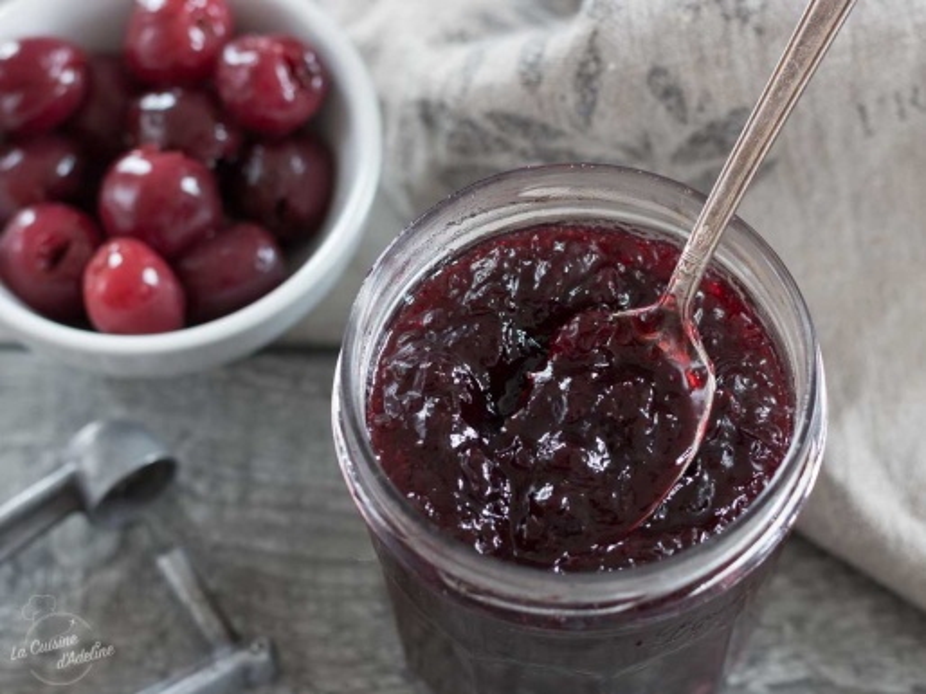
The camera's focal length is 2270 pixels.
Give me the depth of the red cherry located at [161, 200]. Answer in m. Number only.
0.437
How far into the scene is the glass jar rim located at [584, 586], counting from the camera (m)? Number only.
0.346
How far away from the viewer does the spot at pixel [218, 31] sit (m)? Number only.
0.456
